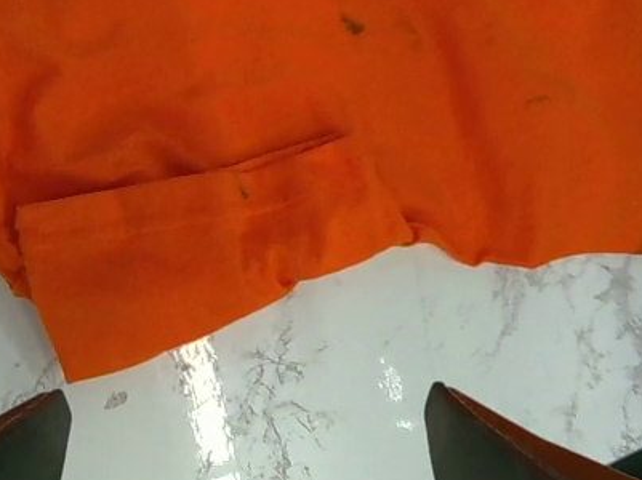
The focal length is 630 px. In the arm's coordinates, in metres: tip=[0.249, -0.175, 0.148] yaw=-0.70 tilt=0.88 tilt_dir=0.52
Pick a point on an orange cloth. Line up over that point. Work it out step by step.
Orange cloth: at (172, 132)
Where the gripper would land: (136, 355)
Gap right in the picture ≈ 0.017 m
Gap up in the picture ≈ 0.094 m
Picture right, in the arm's axes = (cos(yaw), sin(yaw)) = (cos(-0.70), sin(-0.70)) = (0.765, -0.644)
Picture up, in the arm's axes = (-sin(yaw), cos(yaw)) = (0.644, 0.765)
Move = gap right × picture right + gap up × picture up = 0.017 × (0.765, -0.644) + 0.094 × (0.644, 0.765) = (0.074, 0.061) m
New position = tip + move = (0.249, -0.175) + (0.074, 0.061) = (0.323, -0.114) m
Distance to move = √(0.074² + 0.061²) = 0.096 m
Already lined up (within 0.02 m)? 0.096 ≥ 0.02, so no
